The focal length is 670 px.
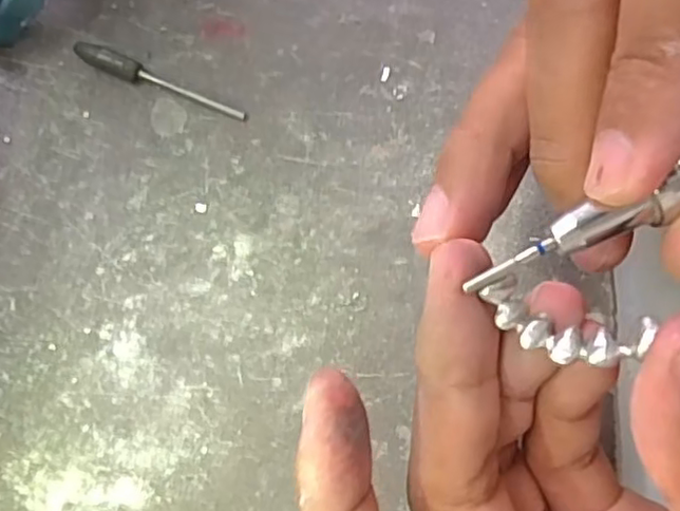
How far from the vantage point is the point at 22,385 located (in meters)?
0.178

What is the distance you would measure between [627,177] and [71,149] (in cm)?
15.2

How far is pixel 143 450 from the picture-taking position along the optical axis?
0.571ft

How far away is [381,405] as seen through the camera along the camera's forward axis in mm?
176

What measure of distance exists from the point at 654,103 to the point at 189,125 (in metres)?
0.130

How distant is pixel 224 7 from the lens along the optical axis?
201 millimetres

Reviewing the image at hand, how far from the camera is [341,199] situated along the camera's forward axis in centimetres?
18.8

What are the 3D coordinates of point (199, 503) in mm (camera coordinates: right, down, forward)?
(-36, 63, 171)

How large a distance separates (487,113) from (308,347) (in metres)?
0.081

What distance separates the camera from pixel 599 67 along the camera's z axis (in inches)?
4.45

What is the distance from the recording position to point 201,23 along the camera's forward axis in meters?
0.200

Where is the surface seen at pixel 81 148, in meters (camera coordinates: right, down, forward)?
(-0.075, -0.031, 0.193)

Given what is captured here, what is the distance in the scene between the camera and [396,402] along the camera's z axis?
17.5 cm

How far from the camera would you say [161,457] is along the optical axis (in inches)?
6.83

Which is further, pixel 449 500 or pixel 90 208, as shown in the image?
pixel 90 208

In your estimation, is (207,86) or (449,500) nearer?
(449,500)

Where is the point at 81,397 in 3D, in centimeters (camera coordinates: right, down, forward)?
(-6.9, 3.8, 17.7)

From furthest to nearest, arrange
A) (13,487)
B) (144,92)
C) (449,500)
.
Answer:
(144,92) > (13,487) > (449,500)

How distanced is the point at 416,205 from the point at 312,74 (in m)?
0.050

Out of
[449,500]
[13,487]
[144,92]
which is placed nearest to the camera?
[449,500]

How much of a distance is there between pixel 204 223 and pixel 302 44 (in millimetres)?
61

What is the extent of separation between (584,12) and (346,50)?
0.096m
